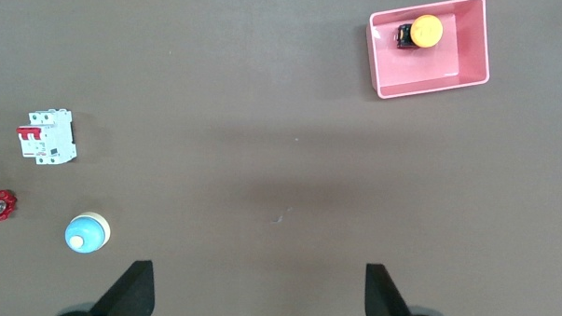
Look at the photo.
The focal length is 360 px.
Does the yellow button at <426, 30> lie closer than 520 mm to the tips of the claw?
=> Yes.
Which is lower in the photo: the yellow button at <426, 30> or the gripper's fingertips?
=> The gripper's fingertips.
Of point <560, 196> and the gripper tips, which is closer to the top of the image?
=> Point <560, 196>.
